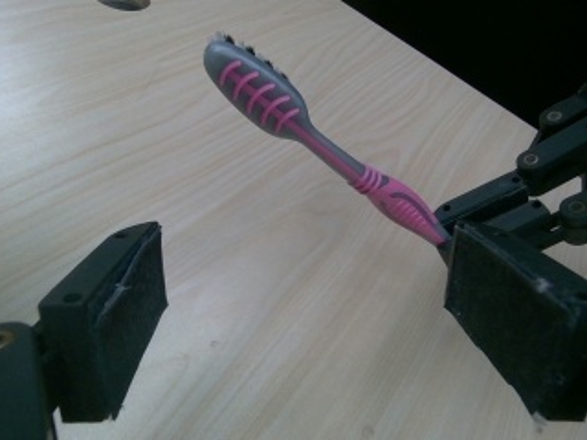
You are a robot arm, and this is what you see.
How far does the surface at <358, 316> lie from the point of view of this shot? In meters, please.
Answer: 0.232 m
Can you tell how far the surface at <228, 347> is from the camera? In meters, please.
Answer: 0.195 m
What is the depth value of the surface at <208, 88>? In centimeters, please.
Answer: 31.0 cm
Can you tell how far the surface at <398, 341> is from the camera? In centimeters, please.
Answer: 23.1 cm
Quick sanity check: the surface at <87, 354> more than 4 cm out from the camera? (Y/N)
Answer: Y
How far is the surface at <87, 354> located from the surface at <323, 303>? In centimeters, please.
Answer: 17.4 cm
